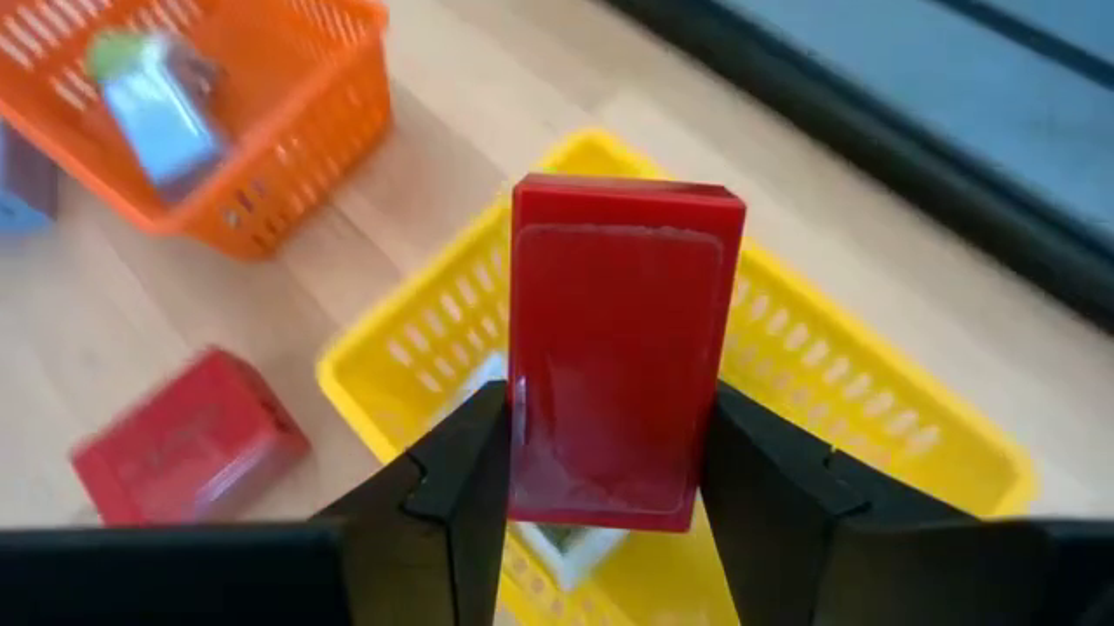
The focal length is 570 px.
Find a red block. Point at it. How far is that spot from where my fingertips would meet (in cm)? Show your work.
Where the fingertips would meet: pixel (609, 405), depth ≈ 10.9 cm
Red block: pixel (187, 458), depth ≈ 18.1 cm
Ahead = object depth - fingertip depth = 18.1 - 10.9 = 7.2 cm
Right of the fingertips ≈ -12.9 cm
Down from the fingertips ≈ 3.0 cm
Straight-line distance = sqrt(ahead^2 + right^2 + down^2) = sqrt(7.2^2 + (-12.9)^2 + 3.0^2) = 15.1 cm
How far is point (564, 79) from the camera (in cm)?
25.9
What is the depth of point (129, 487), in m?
0.179
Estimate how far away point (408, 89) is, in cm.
26.3
